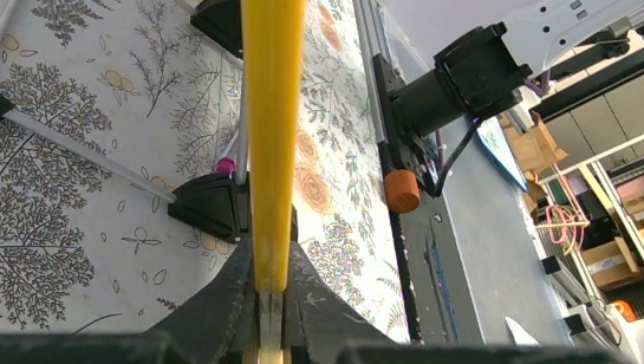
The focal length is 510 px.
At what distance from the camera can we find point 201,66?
1.063 feet

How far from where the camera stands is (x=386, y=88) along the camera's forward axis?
1.981ft

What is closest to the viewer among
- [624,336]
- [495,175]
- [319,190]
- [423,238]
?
[319,190]

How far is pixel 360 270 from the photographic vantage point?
37.1 centimetres

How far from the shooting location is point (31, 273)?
16.9cm

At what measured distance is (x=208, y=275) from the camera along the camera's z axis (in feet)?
0.79

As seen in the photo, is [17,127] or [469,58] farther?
[469,58]

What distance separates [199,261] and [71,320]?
0.07 metres

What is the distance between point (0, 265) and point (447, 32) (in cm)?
85.7

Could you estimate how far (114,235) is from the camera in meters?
0.21

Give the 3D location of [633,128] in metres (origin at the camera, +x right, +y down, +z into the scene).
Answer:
(2.323, -0.401, 4.004)

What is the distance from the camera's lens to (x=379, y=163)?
19.84 inches

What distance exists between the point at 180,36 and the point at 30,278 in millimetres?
198

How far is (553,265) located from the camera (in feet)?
2.99

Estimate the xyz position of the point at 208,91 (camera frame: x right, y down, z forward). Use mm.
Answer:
(-72, -57, 317)

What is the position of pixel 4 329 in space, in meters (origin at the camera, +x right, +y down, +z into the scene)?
(-0.102, 0.047, 0.153)

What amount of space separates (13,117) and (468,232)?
53.3 centimetres

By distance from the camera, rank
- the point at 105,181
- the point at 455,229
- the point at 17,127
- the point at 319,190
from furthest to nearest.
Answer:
the point at 455,229
the point at 319,190
the point at 105,181
the point at 17,127

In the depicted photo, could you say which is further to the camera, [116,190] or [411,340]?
[411,340]

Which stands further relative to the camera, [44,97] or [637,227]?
[637,227]

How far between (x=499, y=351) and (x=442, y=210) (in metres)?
0.56

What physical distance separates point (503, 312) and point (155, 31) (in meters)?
0.49

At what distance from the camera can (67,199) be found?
0.643ft
